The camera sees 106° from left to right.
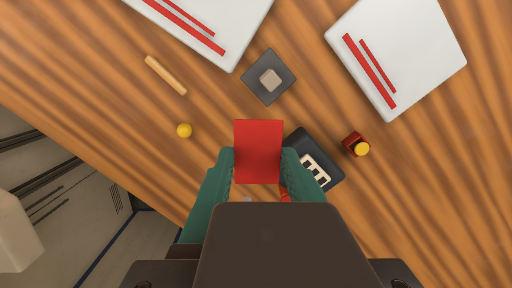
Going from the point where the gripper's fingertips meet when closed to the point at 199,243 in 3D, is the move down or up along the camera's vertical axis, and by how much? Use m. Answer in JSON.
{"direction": "down", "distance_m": 0.028}

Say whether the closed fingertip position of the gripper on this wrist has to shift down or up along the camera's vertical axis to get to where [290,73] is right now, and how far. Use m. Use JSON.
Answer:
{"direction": "up", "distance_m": 0.127}

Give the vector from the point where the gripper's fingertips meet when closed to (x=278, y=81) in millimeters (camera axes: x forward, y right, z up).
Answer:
(114, 31, 100)

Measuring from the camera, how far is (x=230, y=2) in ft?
0.931

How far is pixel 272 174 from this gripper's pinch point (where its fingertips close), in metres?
0.022

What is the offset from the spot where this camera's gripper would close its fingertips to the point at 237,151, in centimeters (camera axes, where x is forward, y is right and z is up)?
(-0.5, -1.7, 0.4)

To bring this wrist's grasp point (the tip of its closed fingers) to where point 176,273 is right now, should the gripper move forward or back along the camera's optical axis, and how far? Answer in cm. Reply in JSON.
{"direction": "back", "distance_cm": 11.5}

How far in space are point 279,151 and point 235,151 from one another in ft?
0.121

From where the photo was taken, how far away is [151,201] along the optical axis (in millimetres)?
428

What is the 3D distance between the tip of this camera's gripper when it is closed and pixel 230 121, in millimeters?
207

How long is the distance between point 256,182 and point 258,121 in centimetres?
5.6

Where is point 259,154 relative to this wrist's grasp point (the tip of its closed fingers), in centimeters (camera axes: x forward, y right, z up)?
(-0.3, 0.2, 0.1)

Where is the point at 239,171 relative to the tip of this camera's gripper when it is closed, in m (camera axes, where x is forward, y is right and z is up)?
(0.002, -0.016, -0.014)

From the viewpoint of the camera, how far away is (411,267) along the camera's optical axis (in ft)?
1.717

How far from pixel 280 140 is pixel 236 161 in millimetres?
41

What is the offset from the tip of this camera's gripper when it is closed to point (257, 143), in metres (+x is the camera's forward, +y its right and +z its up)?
(-0.007, 0.000, 0.010)

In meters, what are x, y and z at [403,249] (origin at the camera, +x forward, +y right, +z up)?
(0.497, 0.374, -0.267)

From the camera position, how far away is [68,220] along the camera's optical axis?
2.380ft

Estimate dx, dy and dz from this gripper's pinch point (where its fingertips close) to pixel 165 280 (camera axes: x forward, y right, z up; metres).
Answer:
(-0.116, -0.025, -0.026)

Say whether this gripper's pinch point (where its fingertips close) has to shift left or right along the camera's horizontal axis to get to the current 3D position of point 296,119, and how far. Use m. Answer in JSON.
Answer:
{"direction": "right", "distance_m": 0.074}
